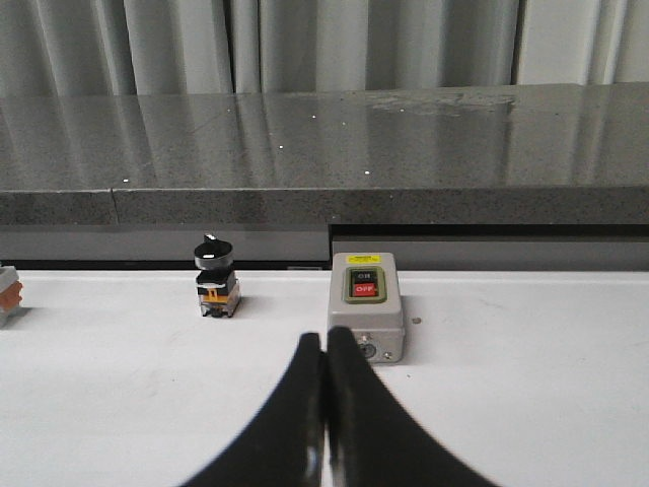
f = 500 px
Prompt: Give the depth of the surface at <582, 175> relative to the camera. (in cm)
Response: 50.1

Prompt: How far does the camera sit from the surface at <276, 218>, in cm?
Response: 51.2

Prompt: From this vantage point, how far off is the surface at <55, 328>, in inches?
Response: 18.2

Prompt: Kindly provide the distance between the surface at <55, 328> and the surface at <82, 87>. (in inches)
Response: 33.6

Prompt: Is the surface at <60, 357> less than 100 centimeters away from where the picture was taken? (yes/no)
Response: yes

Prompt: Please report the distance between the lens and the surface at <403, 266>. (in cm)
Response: 54.0

